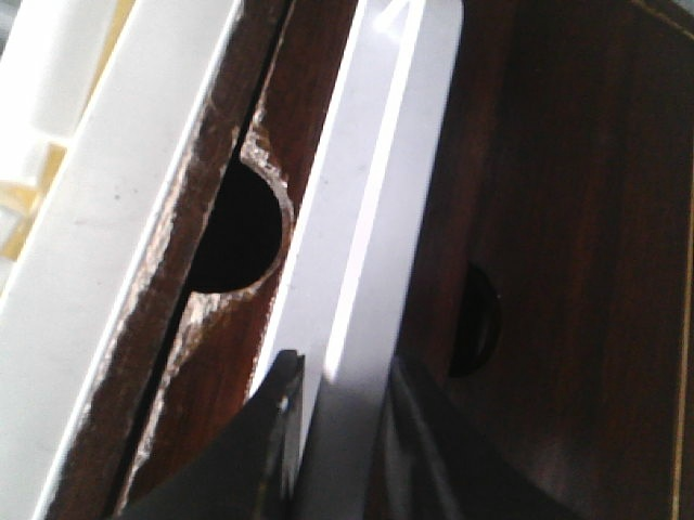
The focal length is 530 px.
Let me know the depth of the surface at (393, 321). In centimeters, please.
10.0 cm.
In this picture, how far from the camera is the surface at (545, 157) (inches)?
7.8 in.
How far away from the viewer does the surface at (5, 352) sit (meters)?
0.133 m.
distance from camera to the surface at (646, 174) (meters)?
0.215 m.
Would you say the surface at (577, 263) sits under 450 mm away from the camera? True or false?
True.
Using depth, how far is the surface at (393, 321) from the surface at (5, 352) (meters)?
0.099 m.
